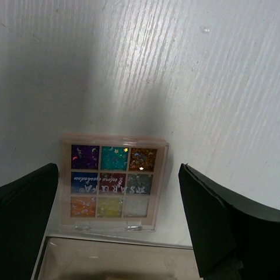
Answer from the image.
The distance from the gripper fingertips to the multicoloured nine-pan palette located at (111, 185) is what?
1.8 centimetres

